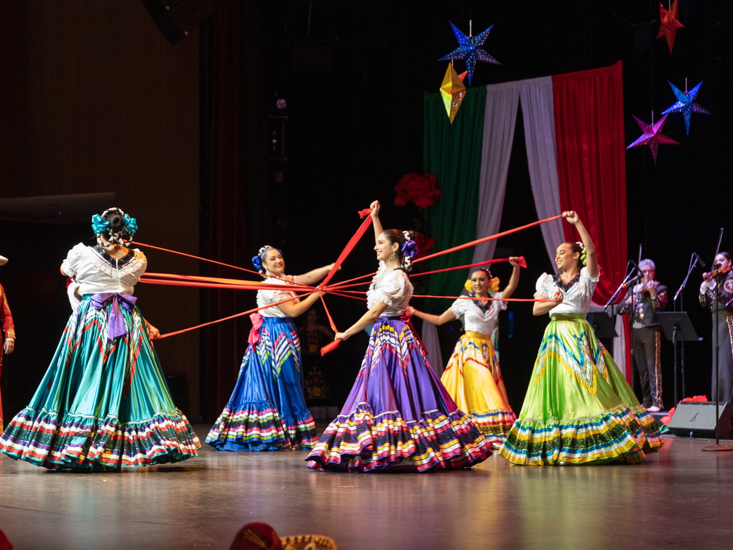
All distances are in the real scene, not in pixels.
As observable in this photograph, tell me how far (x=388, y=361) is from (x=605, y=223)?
4.94 metres

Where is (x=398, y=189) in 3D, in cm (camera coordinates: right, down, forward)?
(37, -97, 1073)

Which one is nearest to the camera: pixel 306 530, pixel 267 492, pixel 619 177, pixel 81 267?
pixel 306 530

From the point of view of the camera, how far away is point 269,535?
68.9 inches

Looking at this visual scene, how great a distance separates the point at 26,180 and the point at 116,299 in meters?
5.22

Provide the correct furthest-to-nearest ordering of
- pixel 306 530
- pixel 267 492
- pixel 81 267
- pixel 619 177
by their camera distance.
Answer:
pixel 619 177 > pixel 81 267 > pixel 267 492 > pixel 306 530

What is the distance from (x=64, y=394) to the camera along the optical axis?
559 cm

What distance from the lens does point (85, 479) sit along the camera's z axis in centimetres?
528

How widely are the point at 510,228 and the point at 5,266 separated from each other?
218 inches

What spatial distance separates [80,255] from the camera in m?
5.72

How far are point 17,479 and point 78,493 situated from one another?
0.89 metres

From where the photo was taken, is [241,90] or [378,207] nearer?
[378,207]

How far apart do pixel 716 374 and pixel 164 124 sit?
21.3 feet

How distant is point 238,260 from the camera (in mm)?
10429

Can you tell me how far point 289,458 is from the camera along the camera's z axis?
262 inches

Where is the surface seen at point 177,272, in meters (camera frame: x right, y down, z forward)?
(-2.14, -0.03, 10.71)

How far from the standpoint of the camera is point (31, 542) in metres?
3.46

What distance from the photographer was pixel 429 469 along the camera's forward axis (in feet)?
18.7

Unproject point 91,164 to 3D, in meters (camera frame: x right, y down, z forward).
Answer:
(-3.03, -1.22, 10.44)

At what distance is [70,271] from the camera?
5.87m

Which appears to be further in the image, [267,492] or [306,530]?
[267,492]

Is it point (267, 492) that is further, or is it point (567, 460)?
point (567, 460)

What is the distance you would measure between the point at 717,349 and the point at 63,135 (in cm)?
710
